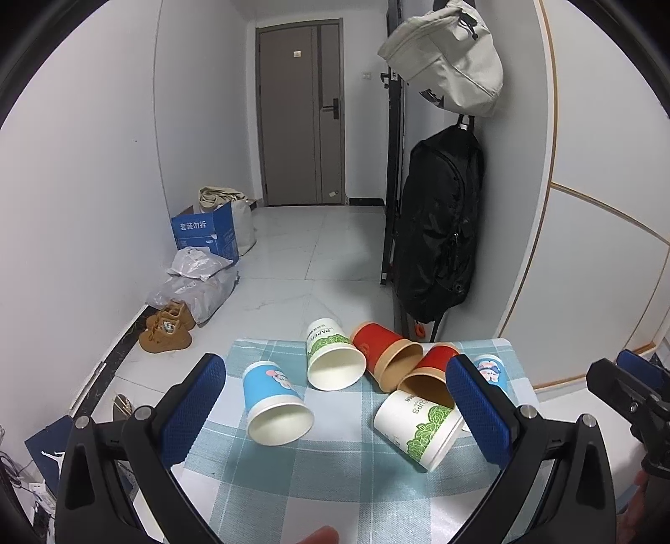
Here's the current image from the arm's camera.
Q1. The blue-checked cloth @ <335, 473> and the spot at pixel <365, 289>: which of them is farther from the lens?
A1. the spot at pixel <365, 289>

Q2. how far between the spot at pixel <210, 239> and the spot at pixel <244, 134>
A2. 141.3 cm

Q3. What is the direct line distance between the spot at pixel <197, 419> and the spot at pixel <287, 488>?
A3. 19.7 cm

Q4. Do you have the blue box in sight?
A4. yep

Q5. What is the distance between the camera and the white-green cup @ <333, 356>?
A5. 30.7 cm

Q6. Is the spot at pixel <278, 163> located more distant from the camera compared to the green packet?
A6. green packet not visible

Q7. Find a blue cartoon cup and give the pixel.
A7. <274, 404>

